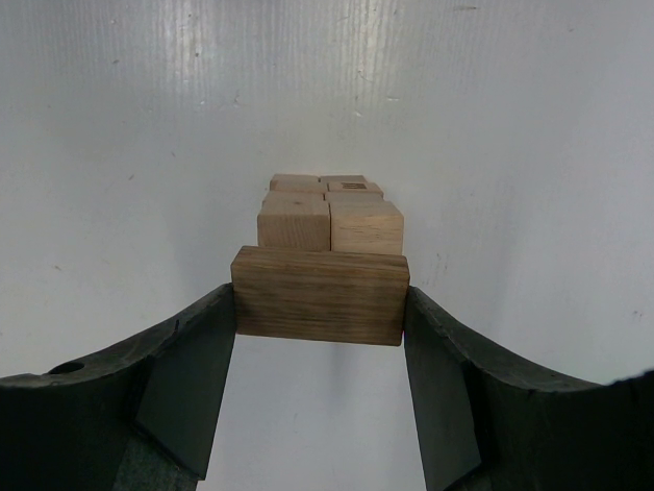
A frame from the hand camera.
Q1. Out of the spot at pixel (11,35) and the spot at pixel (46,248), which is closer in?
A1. the spot at pixel (11,35)

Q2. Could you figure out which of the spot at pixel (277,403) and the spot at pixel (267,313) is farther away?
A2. the spot at pixel (277,403)

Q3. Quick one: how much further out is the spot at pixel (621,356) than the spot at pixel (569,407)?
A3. approximately 28.3 cm

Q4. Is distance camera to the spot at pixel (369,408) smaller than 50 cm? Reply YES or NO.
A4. YES

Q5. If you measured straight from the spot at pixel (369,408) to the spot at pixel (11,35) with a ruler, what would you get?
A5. approximately 35.7 cm

